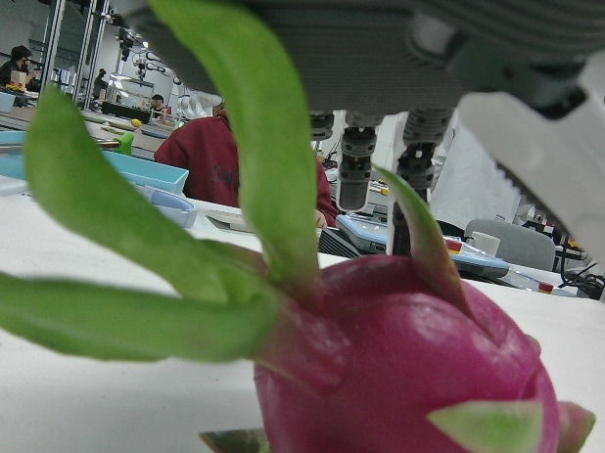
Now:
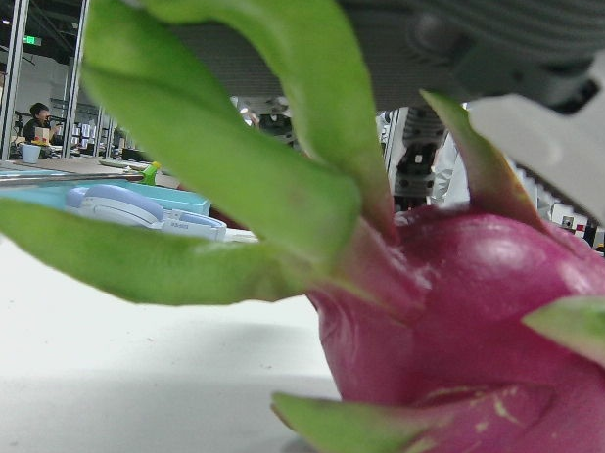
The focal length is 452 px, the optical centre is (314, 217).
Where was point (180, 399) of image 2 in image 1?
[125, 414]
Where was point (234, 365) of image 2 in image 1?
[182, 376]
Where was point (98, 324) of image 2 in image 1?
hidden
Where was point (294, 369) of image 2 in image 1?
[239, 382]
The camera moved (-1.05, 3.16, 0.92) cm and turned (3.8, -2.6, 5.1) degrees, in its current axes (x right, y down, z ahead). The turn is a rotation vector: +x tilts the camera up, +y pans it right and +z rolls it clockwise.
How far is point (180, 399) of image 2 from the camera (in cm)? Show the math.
Match in image 1: (125, 414)
Lens distortion: small
Corrected for the turn = (125, 414) rotated by (-3.8, 2.6, -5.1) degrees = (163, 463)
Parallax in y = 463 − 399 = 64 px
Pixels from centre = 463 − 217 = 246 px
Depth = (focal length × move down − pixels from centre × move ahead) ÷ parallax = (452 × 3.16 − 246 × 0.92) ÷ 64 = (1428.32 − 226.32) ÷ 64 = 1202 ÷ 64 = 18.8 cm
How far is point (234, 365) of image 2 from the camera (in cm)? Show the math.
Match in image 1: (182, 376)
Lens distortion: small
Corrected for the turn = (182, 376) rotated by (-3.8, 2.6, -5.1) degrees = (217, 419)
Parallax in y = 419 − 365 = 54 px
Pixels from centre = 419 − 217 = 202 px
Depth = (focal length × move down − pixels from centre × move ahead) ÷ parallax = (452 × 3.16 − 202 × 0.92) ÷ 54 = (1428.32 − 185.84) ÷ 54 = 1242.48 ÷ 54 = 23.0 cm
